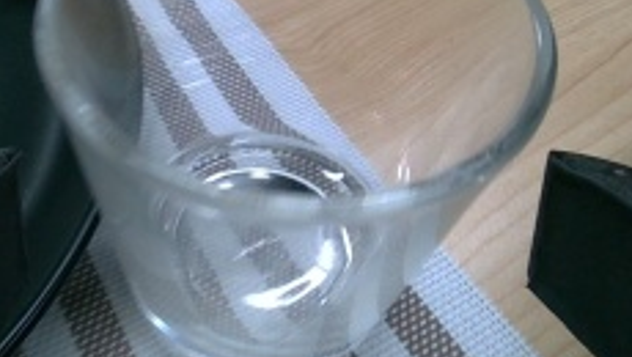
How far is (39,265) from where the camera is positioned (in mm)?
120

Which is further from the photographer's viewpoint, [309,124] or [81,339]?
[309,124]

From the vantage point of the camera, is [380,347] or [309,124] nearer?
[380,347]

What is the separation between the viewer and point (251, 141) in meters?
0.176

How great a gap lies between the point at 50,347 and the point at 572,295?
10.9 centimetres

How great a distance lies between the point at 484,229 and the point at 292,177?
54mm

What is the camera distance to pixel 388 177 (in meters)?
0.173

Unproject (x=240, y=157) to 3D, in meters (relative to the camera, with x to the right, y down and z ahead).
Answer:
(-0.022, -0.006, 0.172)

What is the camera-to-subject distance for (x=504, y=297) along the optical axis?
160 mm

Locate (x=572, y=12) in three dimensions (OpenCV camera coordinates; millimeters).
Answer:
(92, -61, 230)

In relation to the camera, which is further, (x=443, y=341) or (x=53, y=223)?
(x=443, y=341)

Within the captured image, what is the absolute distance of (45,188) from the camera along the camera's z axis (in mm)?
142

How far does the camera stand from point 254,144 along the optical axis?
0.575 ft

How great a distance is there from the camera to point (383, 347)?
0.484 feet

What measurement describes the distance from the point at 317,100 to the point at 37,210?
0.297 ft

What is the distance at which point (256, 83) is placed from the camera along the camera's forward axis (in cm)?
18.8

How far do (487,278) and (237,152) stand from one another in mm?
75
